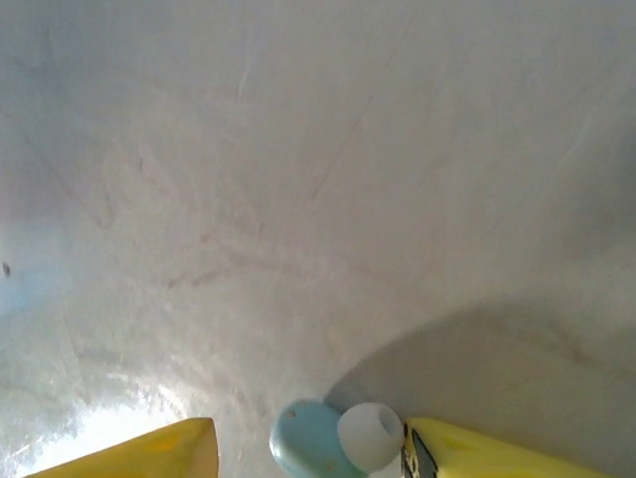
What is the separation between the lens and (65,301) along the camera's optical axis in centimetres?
14.7

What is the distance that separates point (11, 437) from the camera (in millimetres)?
199

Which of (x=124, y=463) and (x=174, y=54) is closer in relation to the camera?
(x=124, y=463)

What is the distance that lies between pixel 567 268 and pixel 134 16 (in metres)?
0.10

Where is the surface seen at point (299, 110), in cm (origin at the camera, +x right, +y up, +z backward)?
(-0.3, 2.3, -8.8)

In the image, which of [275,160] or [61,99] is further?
[61,99]

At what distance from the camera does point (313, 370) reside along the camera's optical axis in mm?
101

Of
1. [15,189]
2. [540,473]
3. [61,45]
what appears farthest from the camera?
[15,189]

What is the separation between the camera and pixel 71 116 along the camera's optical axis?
0.12 metres

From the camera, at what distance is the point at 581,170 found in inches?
2.65

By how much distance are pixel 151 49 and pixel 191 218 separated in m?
0.04

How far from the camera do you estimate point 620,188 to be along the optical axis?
0.07 m

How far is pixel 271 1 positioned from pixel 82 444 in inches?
6.30

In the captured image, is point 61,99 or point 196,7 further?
point 61,99

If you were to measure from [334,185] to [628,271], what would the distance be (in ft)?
0.15

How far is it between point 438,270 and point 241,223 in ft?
0.14

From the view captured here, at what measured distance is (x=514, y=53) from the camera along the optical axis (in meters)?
0.07

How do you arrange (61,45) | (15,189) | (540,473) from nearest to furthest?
(540,473)
(61,45)
(15,189)

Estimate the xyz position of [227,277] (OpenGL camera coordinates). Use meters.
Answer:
(-0.021, -0.009, -0.108)

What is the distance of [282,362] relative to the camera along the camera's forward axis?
0.10 metres

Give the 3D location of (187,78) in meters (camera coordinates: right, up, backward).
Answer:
(-0.027, 0.033, -0.100)

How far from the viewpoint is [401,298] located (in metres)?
0.09
